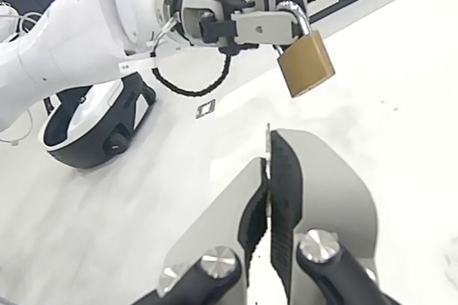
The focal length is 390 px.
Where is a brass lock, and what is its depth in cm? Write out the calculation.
Position in the image: (303, 64)
Opposite edges: (293, 42), (316, 86)
Apparent span = √((316 − 293)² + (86 − 42)²) = 50 px
Physical span ≈ 3.4 cm
Depth = focal length × physical span / apparent span = 390 × 3.4 / 50 = 26.5 cm
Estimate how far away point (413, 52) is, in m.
0.460
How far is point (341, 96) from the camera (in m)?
0.484
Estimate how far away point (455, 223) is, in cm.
29.3
